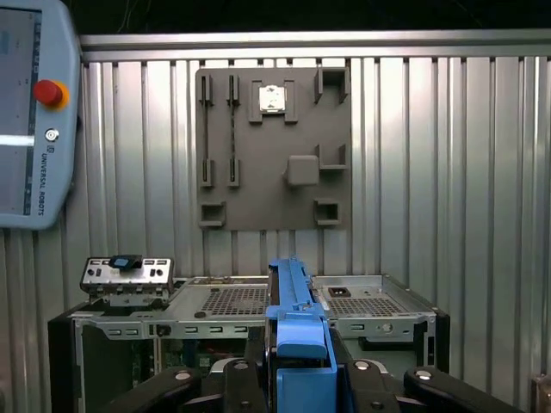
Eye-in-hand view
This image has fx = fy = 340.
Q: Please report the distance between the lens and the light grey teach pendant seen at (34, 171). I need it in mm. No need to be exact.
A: 431 mm
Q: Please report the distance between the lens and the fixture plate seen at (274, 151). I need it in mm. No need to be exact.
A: 459 mm
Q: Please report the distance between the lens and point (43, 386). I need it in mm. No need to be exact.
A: 482 mm
